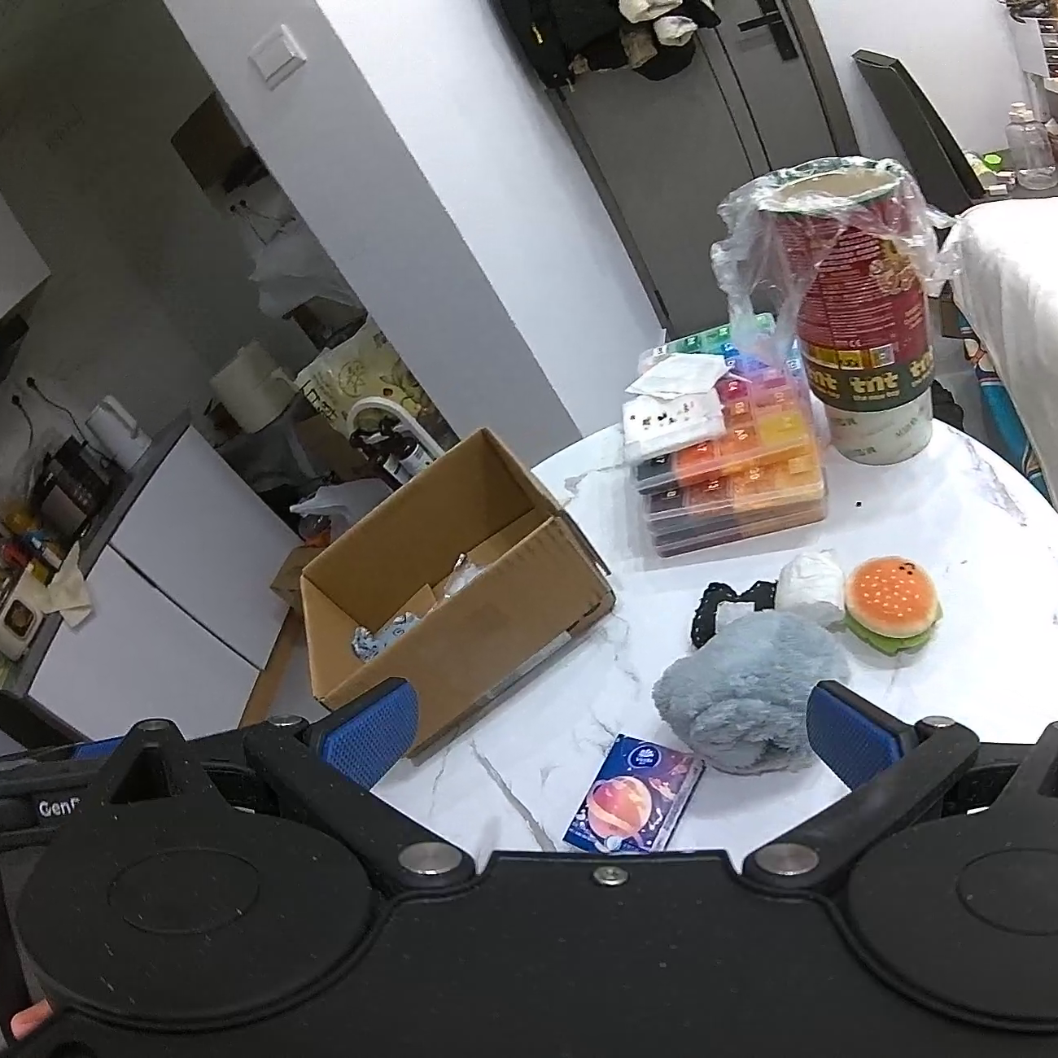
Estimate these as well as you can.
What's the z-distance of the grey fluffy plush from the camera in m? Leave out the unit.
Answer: 0.266
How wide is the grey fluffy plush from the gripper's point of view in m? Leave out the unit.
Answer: 0.087
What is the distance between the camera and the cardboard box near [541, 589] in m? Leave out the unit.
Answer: 0.381
